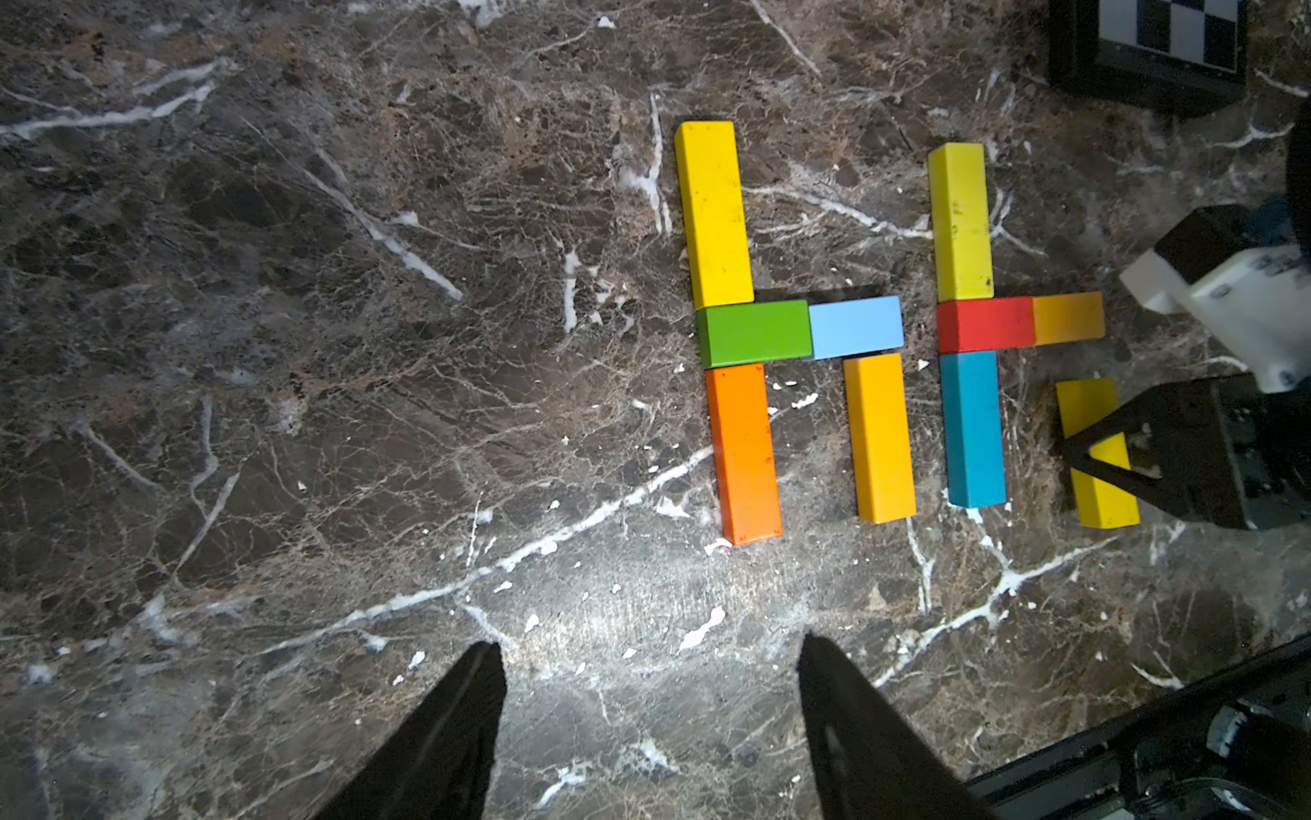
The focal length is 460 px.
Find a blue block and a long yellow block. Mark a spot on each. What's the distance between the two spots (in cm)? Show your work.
Blue block: at (971, 397), depth ≈ 28.3 cm
Long yellow block: at (958, 186), depth ≈ 28.0 cm
Gap across the image ≈ 12.1 cm
Depth gap = 28.3 − 28.0 = 0.3 cm
Distance = √(gap across the image² + depth gap²) = √(12.1² + 0.3²) = 12.1 cm
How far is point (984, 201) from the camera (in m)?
0.285
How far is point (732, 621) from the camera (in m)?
0.258
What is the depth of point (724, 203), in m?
0.243
